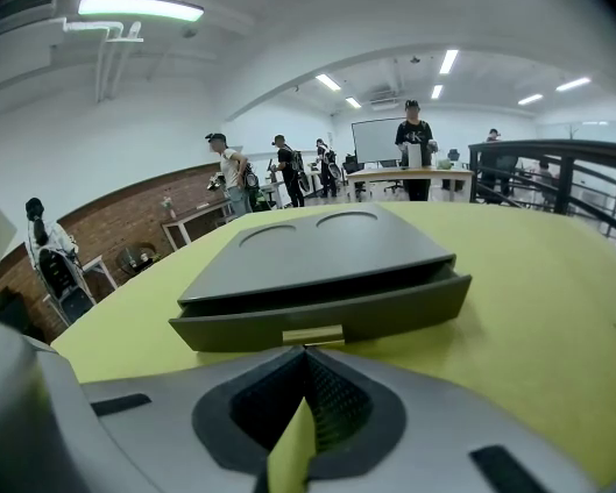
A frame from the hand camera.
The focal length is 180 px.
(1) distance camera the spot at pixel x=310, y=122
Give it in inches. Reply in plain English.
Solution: The distance between the lens and the spot at pixel x=310, y=122 is 191.4 in.
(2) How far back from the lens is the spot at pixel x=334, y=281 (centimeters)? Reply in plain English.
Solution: The range from the camera to the spot at pixel x=334, y=281 is 12.3 cm.
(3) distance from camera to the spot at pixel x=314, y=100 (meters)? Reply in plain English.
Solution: The estimated depth of the spot at pixel x=314, y=100 from the camera is 4.547 m.
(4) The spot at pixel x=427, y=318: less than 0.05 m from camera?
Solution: No.
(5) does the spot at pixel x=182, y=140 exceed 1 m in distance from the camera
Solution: Yes.
